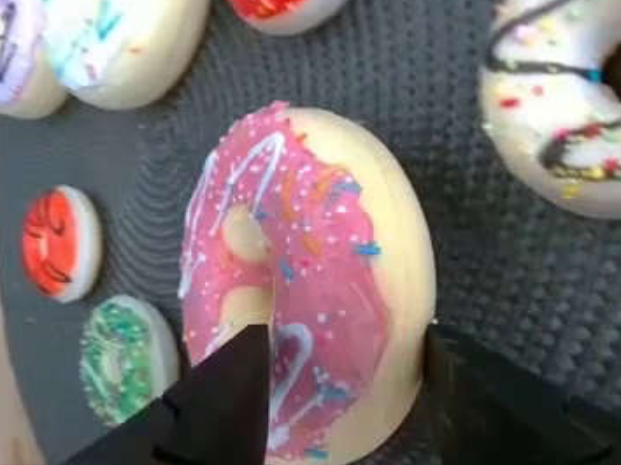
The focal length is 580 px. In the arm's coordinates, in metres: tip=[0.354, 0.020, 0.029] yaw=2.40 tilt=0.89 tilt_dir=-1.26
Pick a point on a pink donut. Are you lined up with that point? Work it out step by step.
Pink donut: pixel (334, 378)
Spot straight below the gripper: (358, 348)
Offset right in the picture: about 0.000 m
Offset up in the picture: about -0.004 m
Picture right, in the arm's axes = (cos(yaw), sin(yaw)) = (cos(2.40), sin(2.40)) = (-0.737, 0.675)
Picture up, in the arm's axes = (-sin(yaw), cos(yaw)) = (-0.675, -0.737)
Move = offset right * picture right + offset up * picture up = 0.000 * (-0.737, 0.675) + (-0.004) * (-0.675, -0.737) = (0.003, 0.003) m
Target = tip + move = (0.354, 0.020) + (0.003, 0.003) = (0.357, 0.023) m
Length of the move = sqrt(0.003^2 + 0.003^2) = 0.004 m
Lined up (within 0.02 m)? 0.004 < 0.02, so yes
